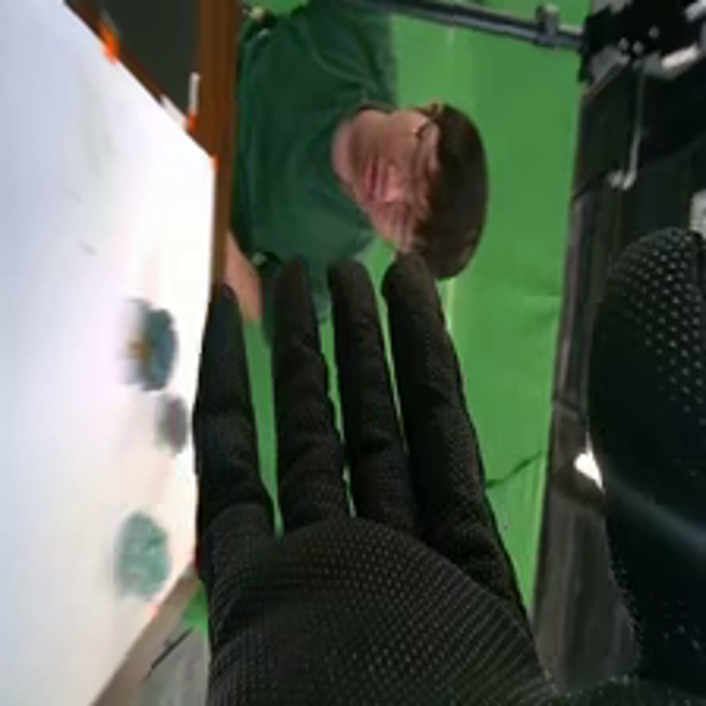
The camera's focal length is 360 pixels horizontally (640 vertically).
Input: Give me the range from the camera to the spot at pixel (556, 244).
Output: 160.6 cm
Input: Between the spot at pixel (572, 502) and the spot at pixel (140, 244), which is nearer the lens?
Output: the spot at pixel (140, 244)
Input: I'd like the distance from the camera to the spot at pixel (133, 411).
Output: 32.6 cm
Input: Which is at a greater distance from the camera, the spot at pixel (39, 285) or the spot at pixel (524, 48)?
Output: the spot at pixel (524, 48)
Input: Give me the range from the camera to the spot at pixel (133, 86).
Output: 29.7 cm
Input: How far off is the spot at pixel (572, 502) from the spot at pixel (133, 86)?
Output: 343.7 cm
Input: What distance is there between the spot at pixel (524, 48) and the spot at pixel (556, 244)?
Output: 50.0 cm
